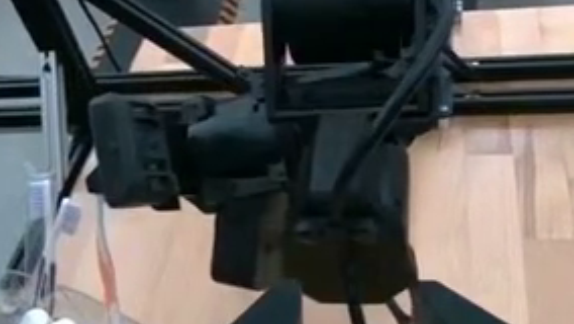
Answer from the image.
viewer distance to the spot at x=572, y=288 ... 535 millimetres
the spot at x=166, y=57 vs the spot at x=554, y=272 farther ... The spot at x=166, y=57
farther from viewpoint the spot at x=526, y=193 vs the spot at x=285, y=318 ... The spot at x=526, y=193
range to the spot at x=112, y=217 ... 690 millimetres
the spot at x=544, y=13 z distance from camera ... 795 millimetres
